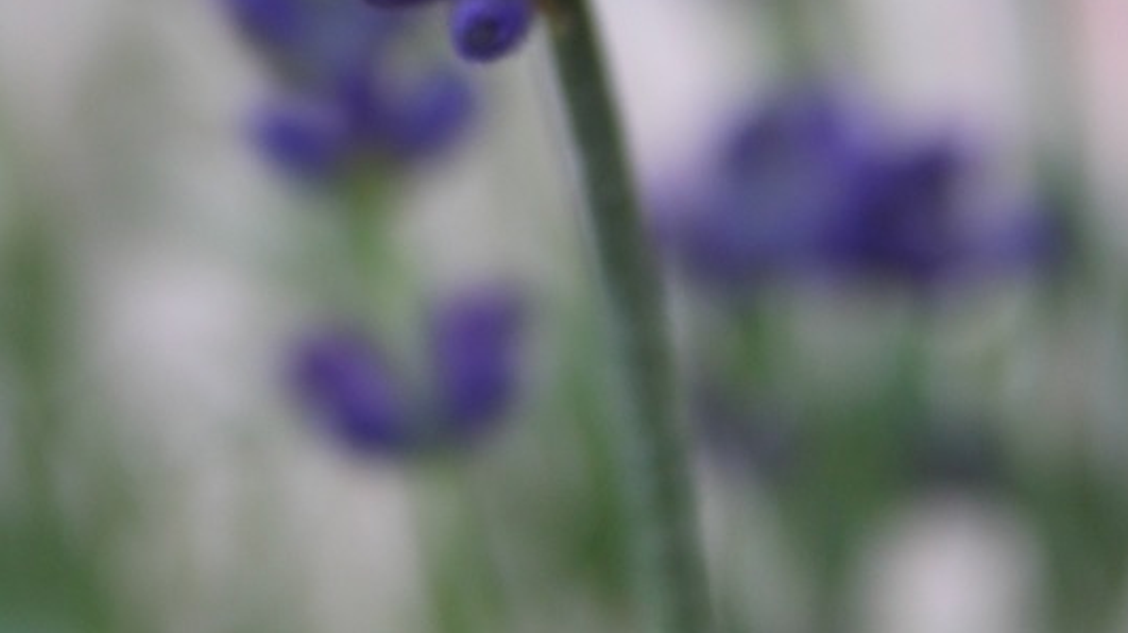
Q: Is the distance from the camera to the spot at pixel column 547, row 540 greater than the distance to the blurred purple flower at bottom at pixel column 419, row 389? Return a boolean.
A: true
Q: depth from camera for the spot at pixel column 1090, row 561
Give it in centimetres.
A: It's about 29.0 cm away.
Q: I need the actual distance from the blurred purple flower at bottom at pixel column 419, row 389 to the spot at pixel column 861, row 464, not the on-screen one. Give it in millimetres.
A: Best guess: 43 mm.
